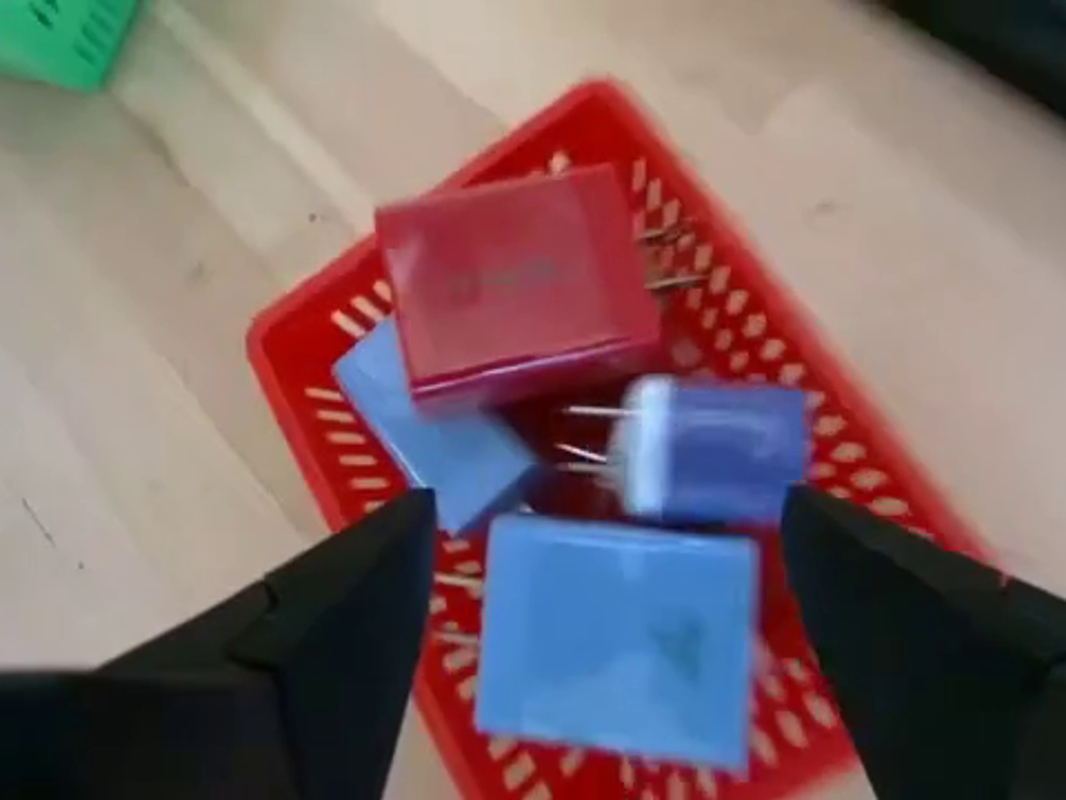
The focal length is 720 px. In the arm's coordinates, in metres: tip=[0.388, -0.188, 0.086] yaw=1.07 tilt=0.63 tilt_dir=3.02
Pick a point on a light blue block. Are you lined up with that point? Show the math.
Light blue block: pixel (620, 634)
Spot straight below the gripper: (656, 531)
Gap right in the image ≈ -0.008 m
Gap up in the image ≈ -0.020 m
Image right, in the arm's axes = (cos(yaw), sin(yaw)) = (cos(1.07), sin(1.07)) = (0.480, 0.877)
Image up, in the arm's axes = (-sin(yaw), cos(yaw)) = (-0.877, 0.480)
Move = gap right × image right + gap up × image up = -0.008 × (0.480, 0.877) + (-0.020) × (-0.877, 0.480) = (0.014, -0.017) m
Target = tip + move = (0.388, -0.188) + (0.014, -0.017) = (0.402, -0.205) m
Distance to move = √(0.014² + (-0.017)²) = 0.022 m
Lined up (within 0.02 m)? 0.022 ≥ 0.02, so no
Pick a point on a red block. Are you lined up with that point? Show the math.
Red block: pixel (509, 281)
Spot straight below the gripper: (656, 531)
Gap right in the image ≈ -0.028 m
Gap up in the image ≈ 0.053 m
Image right, in the arm's axes = (cos(yaw), sin(yaw)) = (cos(1.07), sin(1.07)) = (0.480, 0.877)
Image up, in the arm's axes = (-sin(yaw), cos(yaw)) = (-0.877, 0.480)
Move = gap right × image right + gap up × image up = -0.028 × (0.480, 0.877) + 0.053 × (-0.877, 0.480) = (-0.060, 0.001) m
Target = tip + move = (0.388, -0.188) + (-0.060, 0.001) = (0.328, -0.187) m
Distance to move = √((-0.060)² + 0.001²) = 0.060 m
Lined up (within 0.02 m)? 0.060 ≥ 0.02, so no
